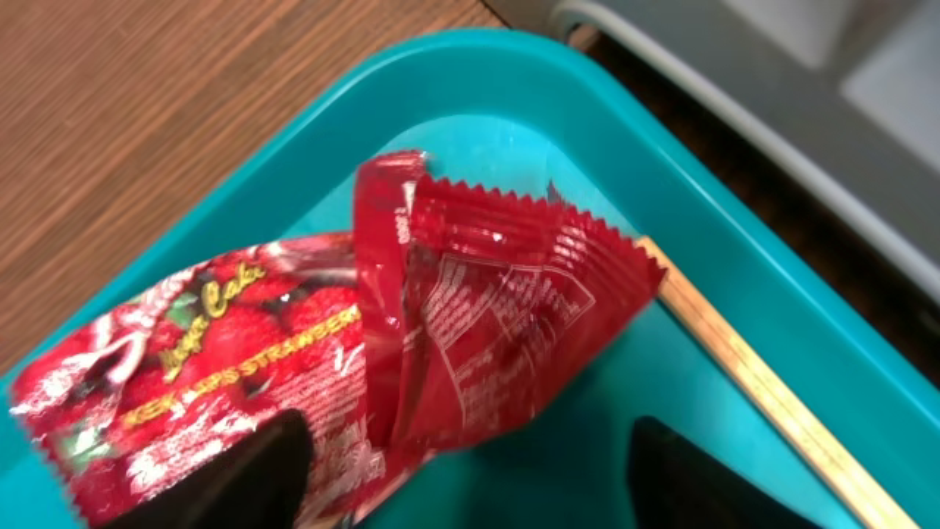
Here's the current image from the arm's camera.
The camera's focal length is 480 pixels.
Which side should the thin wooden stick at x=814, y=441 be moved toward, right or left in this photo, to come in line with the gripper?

Left.

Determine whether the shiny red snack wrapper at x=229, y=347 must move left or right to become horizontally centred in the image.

Right.

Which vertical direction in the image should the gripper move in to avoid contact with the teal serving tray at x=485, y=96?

Down.

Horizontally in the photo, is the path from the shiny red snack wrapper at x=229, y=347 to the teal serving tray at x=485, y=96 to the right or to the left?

Right.

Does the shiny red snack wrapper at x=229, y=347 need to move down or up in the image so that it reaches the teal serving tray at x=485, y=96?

Up.

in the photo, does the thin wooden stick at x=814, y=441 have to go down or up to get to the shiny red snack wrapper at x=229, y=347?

Up.

